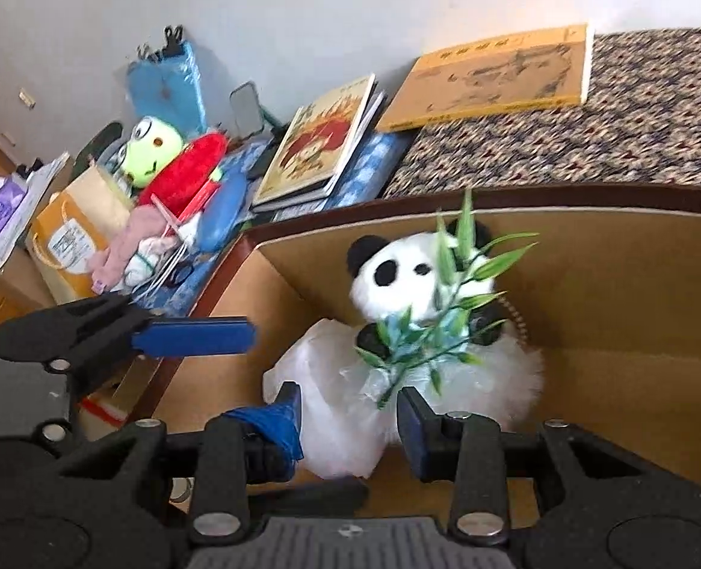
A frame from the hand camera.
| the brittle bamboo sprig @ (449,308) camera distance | 20.3 centimeters |
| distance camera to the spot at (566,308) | 21.7 centimeters |
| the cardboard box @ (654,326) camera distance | 19.1 centimeters |
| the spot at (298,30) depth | 64.6 centimeters |
